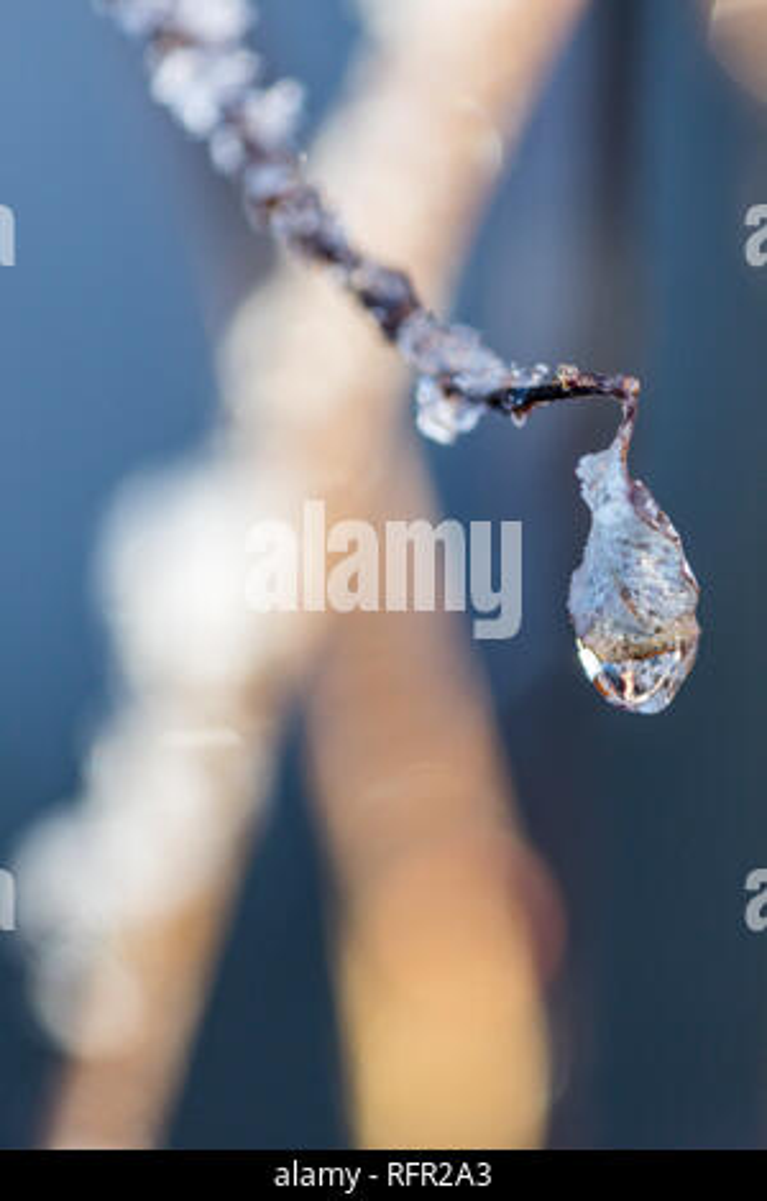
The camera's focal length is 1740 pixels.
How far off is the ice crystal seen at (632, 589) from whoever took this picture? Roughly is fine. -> around 4 inches
